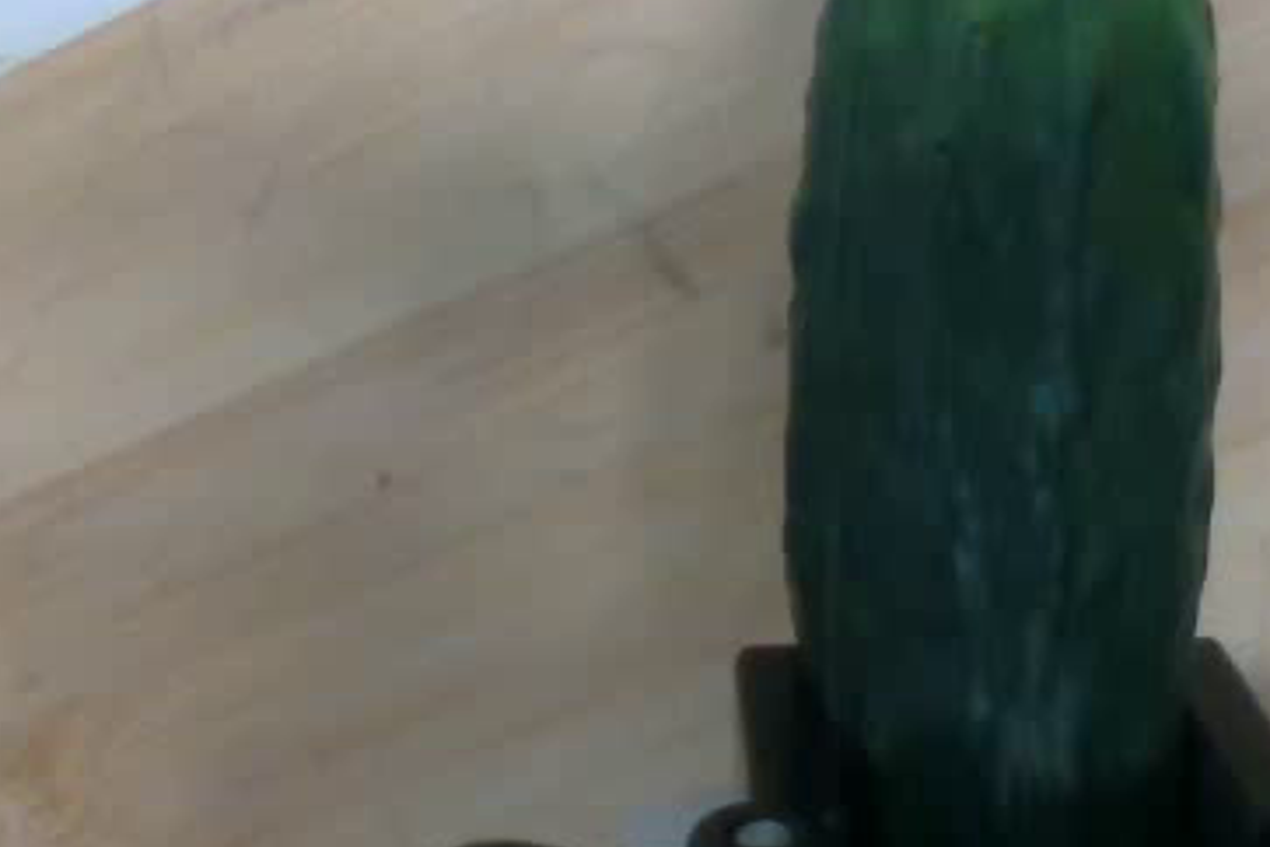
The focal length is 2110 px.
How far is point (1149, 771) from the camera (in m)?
0.166
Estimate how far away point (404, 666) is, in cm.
21.9
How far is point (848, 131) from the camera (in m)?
0.162
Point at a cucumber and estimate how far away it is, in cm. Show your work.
Location: (1005, 218)
Edge pixels: (792, 382), (1215, 392)
Size in the image = √((1215 − 792)² + (392 − 382)²) = 423 px
Actual size ≈ 3.3 cm
Depth = focal length × actual size ÷ size in the image = 2110 × 3.3 ÷ 423 = 16.5 cm
